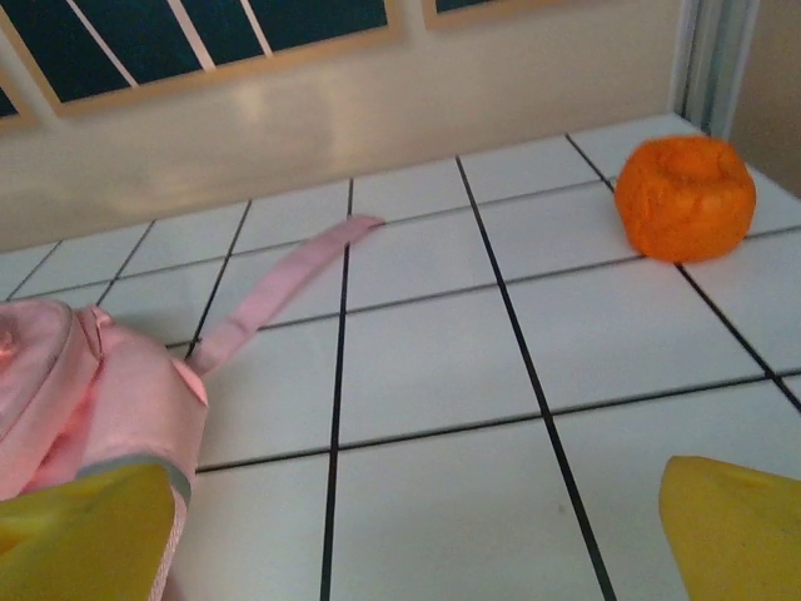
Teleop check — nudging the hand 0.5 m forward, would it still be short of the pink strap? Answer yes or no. No
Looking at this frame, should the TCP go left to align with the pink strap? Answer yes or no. Yes
